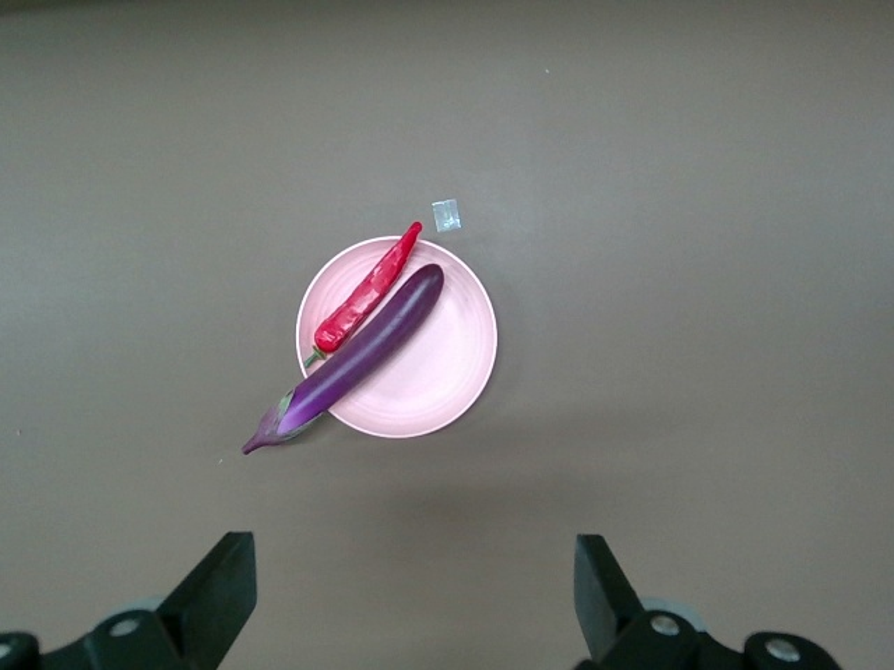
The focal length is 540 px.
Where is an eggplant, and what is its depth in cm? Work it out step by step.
Pixel: (398, 320)
Opposite edges: (262, 446), (443, 276)
Span in pixels = sqrt((443 - 262)**2 + (446 - 276)**2) = 248 px
True span ~ 23.7 cm
Depth = focal length * true span / span in pixels = 540 * 23.7 / 248 = 51.6 cm
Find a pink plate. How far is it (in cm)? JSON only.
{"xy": [433, 380], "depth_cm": 54.5}
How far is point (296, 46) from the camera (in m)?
0.543
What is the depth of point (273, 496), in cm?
56.9
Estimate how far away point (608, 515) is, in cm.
55.3
